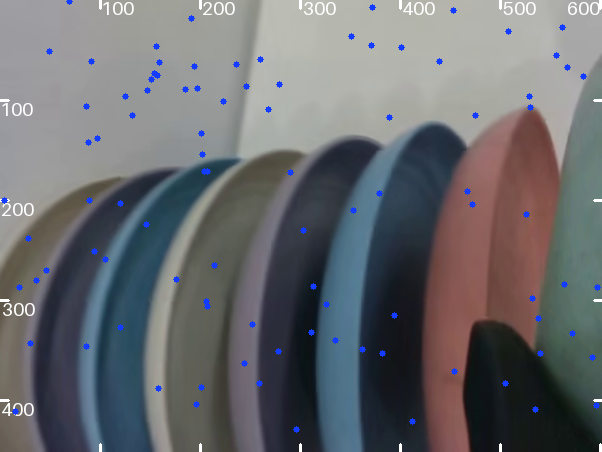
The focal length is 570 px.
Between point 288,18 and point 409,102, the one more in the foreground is point 409,102.
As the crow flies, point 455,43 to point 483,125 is 66 millimetres.
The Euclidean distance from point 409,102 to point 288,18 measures 142 millimetres.
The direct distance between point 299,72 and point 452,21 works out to 126 millimetres.
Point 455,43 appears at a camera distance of 410 millimetres.
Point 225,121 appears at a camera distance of 525 millimetres.
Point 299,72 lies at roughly 472 millimetres from the camera.
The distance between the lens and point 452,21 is 415 millimetres.
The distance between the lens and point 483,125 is 390 millimetres.
